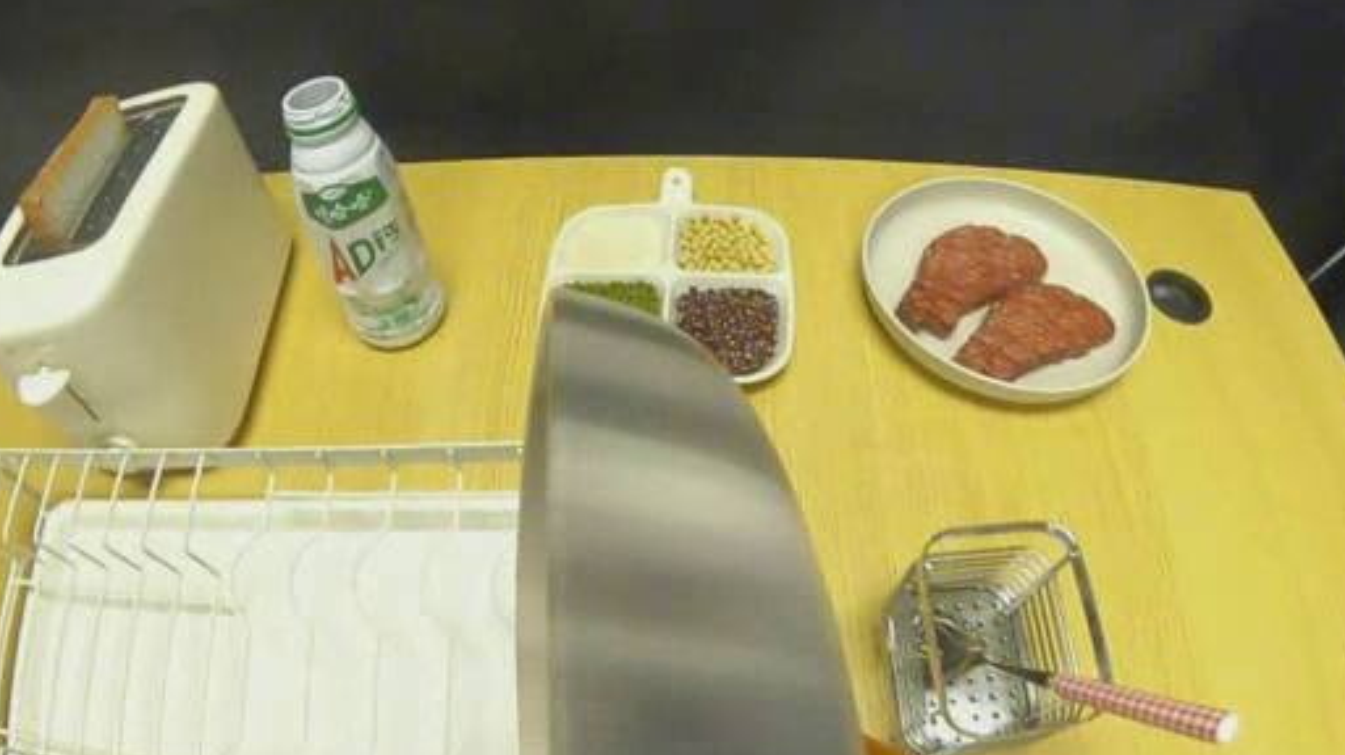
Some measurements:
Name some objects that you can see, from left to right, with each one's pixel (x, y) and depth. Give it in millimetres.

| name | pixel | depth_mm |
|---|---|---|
| white bottle | [363, 232] | 412 |
| white divided tray | [614, 242] | 552 |
| brown meat piece | [960, 271] | 556 |
| brown meat piece | [1034, 326] | 531 |
| white round plate | [1086, 258] | 583 |

